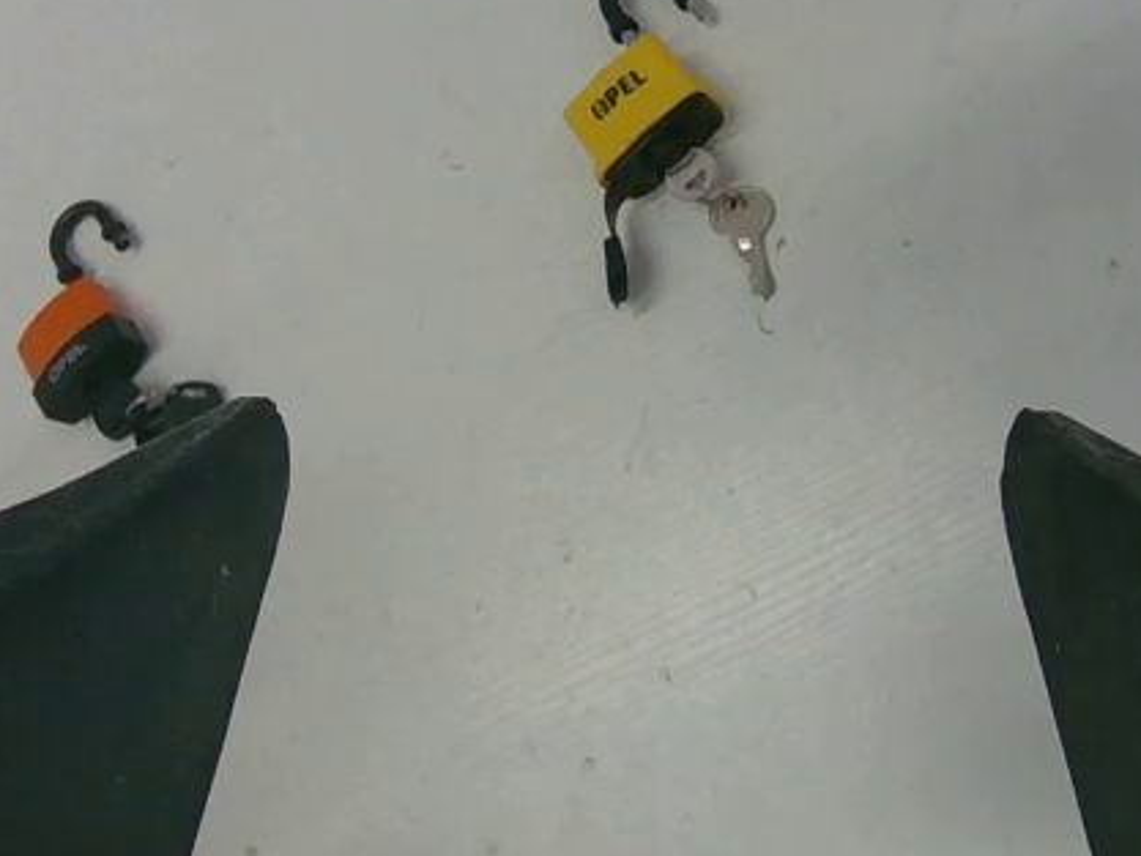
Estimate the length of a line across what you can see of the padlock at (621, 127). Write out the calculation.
Physical size ~ 4.9 cm
Endpoints: (564, 111), (696, 149)
Size in the image = sqrt((696 - 564)**2 + (149 - 111)**2) = 137 px
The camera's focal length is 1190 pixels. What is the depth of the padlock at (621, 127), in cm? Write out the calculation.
Depth = focal length * physical size / size in the image = 1190 * 4.9 / 137 = 42.6 cm
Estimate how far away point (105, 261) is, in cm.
49.9
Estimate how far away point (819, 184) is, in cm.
40.4
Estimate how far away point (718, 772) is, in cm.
36.8
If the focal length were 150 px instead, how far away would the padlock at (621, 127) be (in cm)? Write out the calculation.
Depth = focal length * physical size / size in the image = 150 * 4.9 / 137 = 5.4 cm
